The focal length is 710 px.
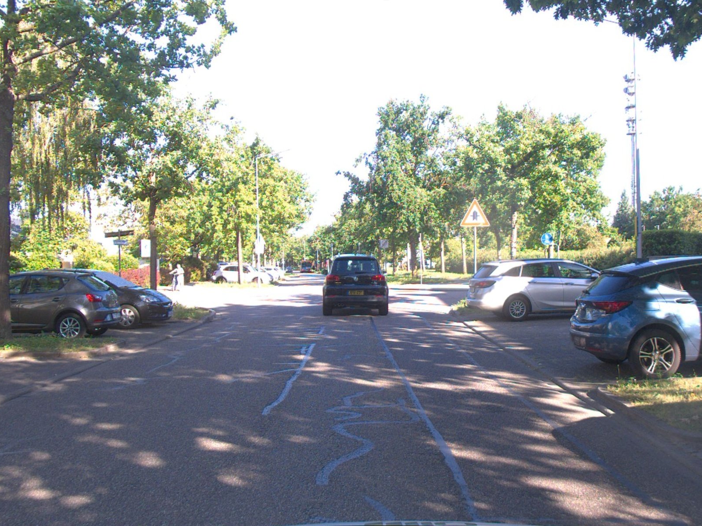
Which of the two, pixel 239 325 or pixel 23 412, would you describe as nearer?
pixel 23 412

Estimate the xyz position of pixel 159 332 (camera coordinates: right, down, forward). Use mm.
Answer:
(-4614, 1605, 17311)

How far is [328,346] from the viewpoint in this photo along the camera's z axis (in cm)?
1271

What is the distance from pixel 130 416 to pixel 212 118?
17.6 meters

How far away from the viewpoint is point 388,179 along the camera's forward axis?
46743 mm

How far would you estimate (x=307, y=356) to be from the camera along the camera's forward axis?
11.4 meters

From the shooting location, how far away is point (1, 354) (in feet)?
41.3

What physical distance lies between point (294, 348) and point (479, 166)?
930cm

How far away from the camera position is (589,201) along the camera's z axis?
40977 mm

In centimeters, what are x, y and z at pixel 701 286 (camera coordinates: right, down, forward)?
(447, 29, 884)

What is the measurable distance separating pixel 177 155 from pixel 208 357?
1069 cm

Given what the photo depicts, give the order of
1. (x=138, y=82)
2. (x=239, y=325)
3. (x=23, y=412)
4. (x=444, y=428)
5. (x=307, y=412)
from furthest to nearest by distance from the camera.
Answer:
(x=239, y=325)
(x=138, y=82)
(x=23, y=412)
(x=307, y=412)
(x=444, y=428)

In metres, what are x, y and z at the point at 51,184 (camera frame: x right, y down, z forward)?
(-10.48, -2.62, 25.26)

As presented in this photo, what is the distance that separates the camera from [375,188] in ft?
165

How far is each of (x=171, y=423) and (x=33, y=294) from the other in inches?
381

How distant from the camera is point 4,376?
10.8m

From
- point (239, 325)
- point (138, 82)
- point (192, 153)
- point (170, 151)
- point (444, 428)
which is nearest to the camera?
point (444, 428)

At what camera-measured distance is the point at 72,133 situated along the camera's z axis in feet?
78.7

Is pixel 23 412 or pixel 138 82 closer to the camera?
pixel 23 412

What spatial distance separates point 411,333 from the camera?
1497cm

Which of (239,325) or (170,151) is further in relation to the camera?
(170,151)

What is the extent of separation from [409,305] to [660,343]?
15.4 m

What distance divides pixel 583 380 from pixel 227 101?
16.7 meters
